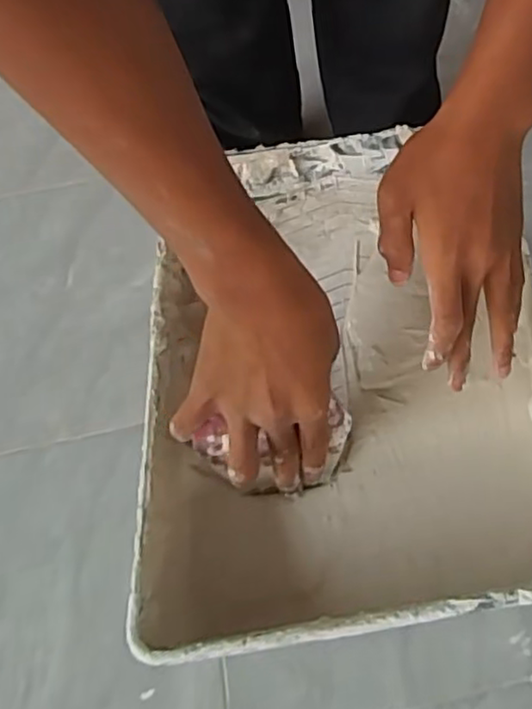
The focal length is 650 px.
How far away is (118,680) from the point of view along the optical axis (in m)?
0.95

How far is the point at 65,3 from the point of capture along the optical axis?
0.27 m

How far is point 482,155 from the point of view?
350 mm

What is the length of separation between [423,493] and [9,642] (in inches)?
27.77

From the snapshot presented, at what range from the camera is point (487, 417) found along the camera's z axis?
0.46 meters

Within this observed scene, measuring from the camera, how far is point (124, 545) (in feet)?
3.23

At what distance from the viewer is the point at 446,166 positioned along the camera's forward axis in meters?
0.36

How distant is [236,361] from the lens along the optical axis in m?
0.40

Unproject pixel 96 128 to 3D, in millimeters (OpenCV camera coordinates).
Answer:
(-77, -108, 310)

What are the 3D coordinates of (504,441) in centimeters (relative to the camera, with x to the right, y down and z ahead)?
(17.0, 5.8, 45.8)

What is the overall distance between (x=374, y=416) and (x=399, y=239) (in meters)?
0.15

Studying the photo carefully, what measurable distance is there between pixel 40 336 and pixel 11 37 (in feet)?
2.72

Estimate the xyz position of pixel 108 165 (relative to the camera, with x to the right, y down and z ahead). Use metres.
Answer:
(-0.074, -0.096, 0.328)

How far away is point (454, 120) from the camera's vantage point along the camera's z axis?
351 millimetres

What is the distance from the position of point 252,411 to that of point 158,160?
0.16 meters

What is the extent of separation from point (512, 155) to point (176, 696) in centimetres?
79.9

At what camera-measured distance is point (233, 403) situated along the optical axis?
0.41m
